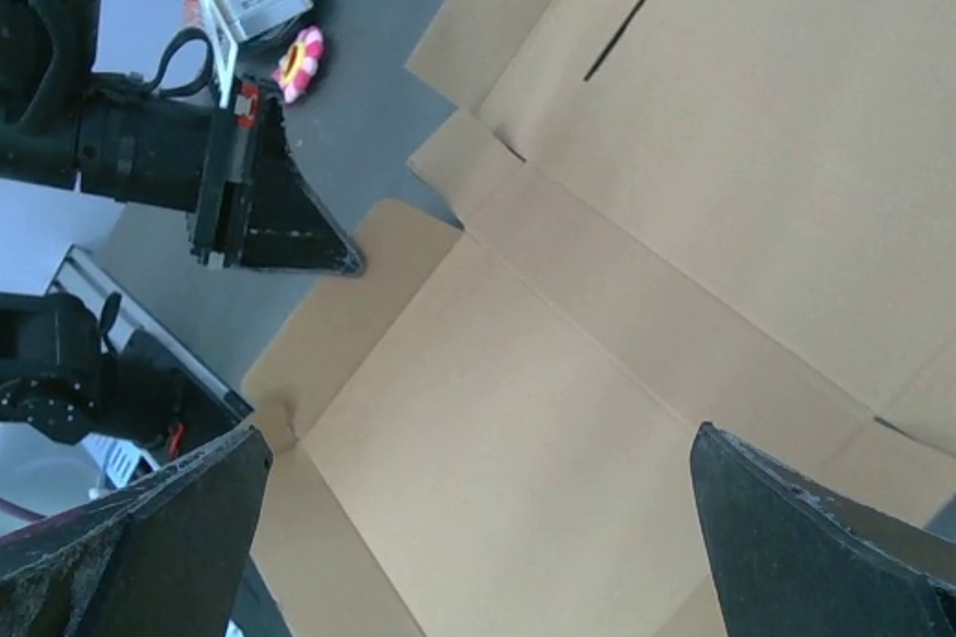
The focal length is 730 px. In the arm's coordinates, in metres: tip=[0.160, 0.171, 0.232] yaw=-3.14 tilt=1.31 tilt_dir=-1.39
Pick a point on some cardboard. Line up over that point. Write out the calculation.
Cardboard: at (740, 154)
Spot straight below the gripper: (747, 546)
Gap right in the picture ≈ 0.023 m
Gap up in the picture ≈ 0.200 m
Picture right, in the arm's axes = (cos(yaw), sin(yaw)) = (cos(-3.14), sin(-3.14)) = (-1.000, -0.002)
Picture up, in the arm's axes = (-sin(yaw), cos(yaw)) = (0.002, -1.000)
Move = gap right · picture right + gap up · picture up = 0.023 · (-1.000, -0.002) + 0.200 · (0.002, -1.000) = (-0.023, -0.200) m
Goal = tip + move = (0.160, 0.171) + (-0.023, -0.200) = (0.137, -0.029) m
Length of the move = √((-0.023)² + (-0.200)²) = 0.201 m
Lined up already (within 0.02 m)? 0.201 ≥ 0.02, so no
